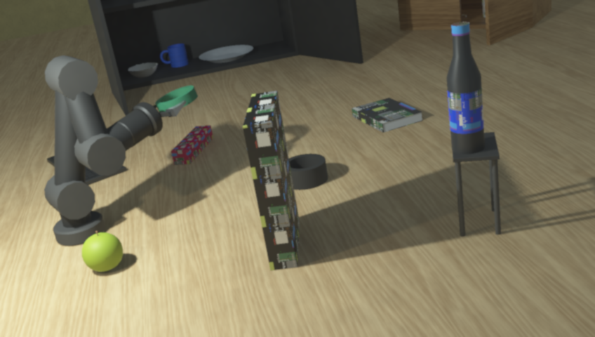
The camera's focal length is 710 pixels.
real distance the bottle @ 464,95 to the box @ 272,179 (centimeters) = 37
point 52,161 vs the box @ 272,179 nearer camera = box @ 272,179
the bottle @ 464,95 distance to camera (centimeters) = 123
